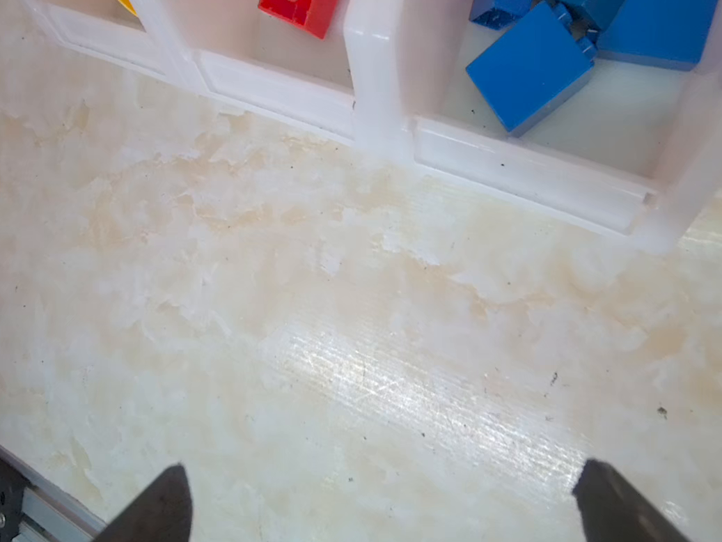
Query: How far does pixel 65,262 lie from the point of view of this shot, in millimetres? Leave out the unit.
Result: 366
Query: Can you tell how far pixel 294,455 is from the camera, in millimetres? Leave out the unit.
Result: 297
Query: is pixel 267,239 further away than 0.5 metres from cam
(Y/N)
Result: N
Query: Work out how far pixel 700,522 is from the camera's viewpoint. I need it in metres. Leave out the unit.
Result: 0.207
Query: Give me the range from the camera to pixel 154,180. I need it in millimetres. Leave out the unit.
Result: 317
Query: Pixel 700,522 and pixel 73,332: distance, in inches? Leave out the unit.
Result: 15.9
